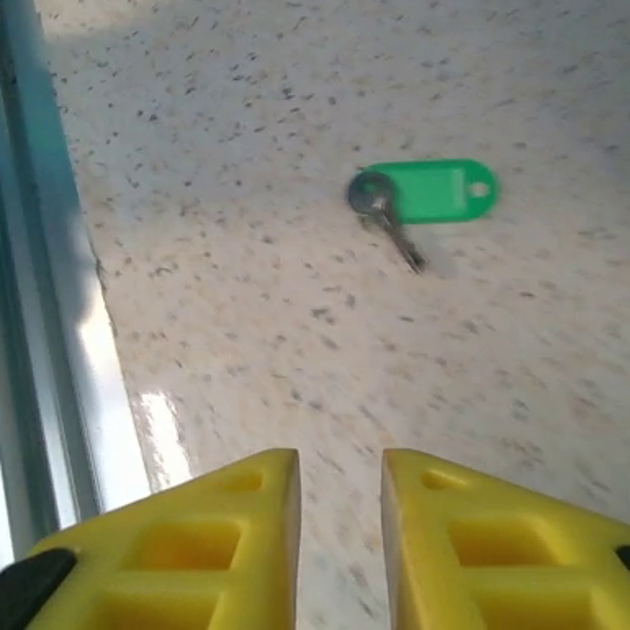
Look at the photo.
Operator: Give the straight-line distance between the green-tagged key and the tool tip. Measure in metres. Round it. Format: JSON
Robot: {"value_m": 0.13}
